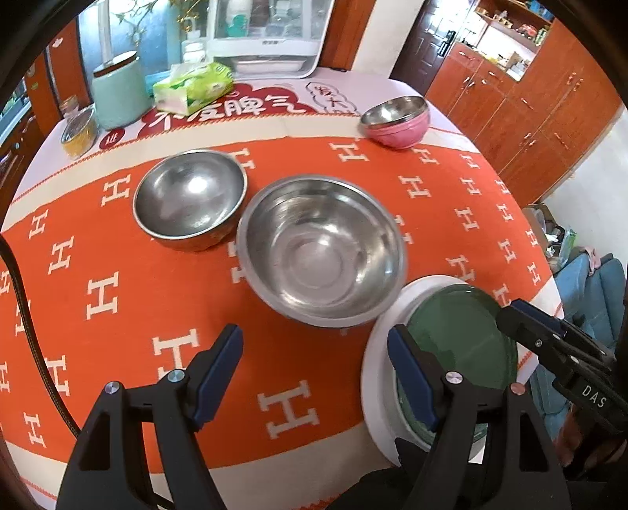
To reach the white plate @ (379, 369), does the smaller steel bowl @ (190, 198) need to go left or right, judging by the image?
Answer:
Right
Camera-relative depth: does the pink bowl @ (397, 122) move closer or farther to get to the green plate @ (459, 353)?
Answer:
Closer
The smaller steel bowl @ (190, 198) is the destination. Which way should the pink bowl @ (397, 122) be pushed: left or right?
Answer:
Left
